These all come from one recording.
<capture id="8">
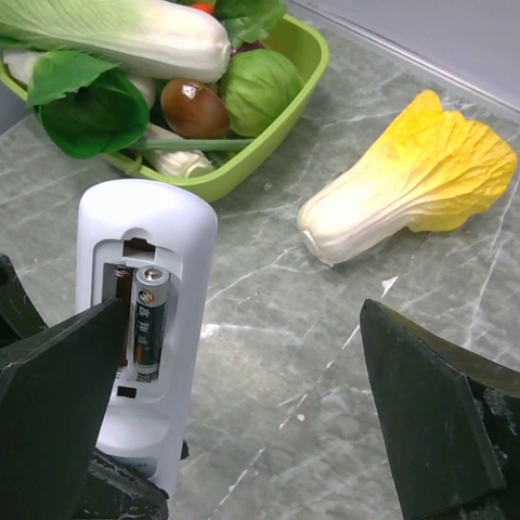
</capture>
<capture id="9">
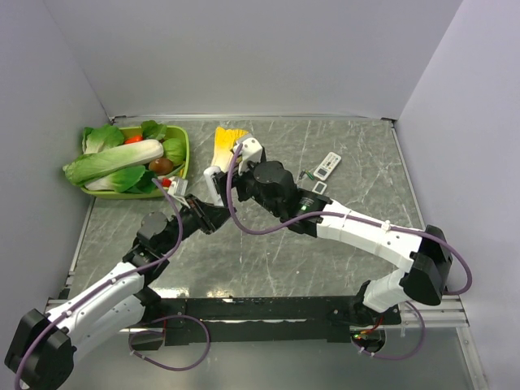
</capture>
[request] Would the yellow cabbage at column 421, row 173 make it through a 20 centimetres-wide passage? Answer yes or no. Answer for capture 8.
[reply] Yes.
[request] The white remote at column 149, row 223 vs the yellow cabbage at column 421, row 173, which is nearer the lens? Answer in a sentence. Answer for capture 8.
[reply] The closer one is the white remote.
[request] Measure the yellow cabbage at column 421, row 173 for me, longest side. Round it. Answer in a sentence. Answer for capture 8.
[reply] I'd put the yellow cabbage at column 421, row 173 at 19 centimetres.
